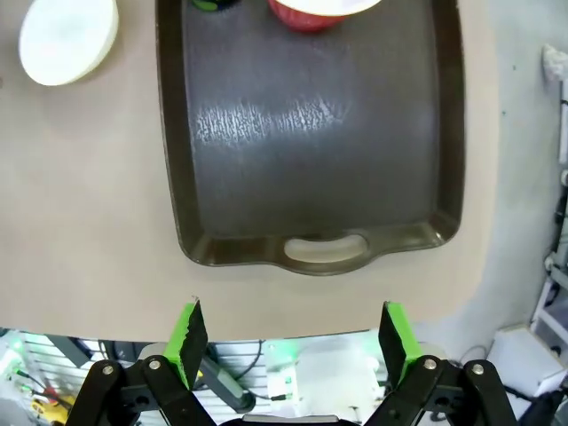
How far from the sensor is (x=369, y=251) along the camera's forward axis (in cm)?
32.0

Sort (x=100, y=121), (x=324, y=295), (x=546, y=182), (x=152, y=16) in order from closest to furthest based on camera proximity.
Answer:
1. (x=152, y=16)
2. (x=100, y=121)
3. (x=324, y=295)
4. (x=546, y=182)

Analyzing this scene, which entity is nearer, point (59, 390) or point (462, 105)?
point (462, 105)

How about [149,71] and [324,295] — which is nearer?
[149,71]

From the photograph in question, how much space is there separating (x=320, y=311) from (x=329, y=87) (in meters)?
0.247

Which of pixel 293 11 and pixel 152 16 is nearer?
pixel 293 11

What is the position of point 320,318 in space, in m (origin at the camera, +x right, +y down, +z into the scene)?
(0.043, 0.117, 0.370)

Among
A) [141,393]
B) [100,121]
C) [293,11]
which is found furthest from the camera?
[100,121]

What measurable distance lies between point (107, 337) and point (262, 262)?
0.822 feet

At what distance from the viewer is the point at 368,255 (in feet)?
1.040

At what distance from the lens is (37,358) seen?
55.0 centimetres

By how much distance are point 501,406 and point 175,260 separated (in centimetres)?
32.5

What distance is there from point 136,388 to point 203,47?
0.281 m

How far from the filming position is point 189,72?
27.3 cm

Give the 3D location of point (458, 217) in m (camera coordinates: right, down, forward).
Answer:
(0.185, -0.002, 0.310)

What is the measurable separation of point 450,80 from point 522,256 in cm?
166.3

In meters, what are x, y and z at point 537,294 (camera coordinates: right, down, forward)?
(1.578, 0.465, 1.534)

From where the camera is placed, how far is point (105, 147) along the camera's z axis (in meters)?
0.292

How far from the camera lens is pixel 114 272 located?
0.337m

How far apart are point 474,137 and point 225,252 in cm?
29.8

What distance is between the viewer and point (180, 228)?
29.5 centimetres

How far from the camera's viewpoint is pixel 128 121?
0.937 ft

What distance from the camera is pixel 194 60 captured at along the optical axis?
270mm
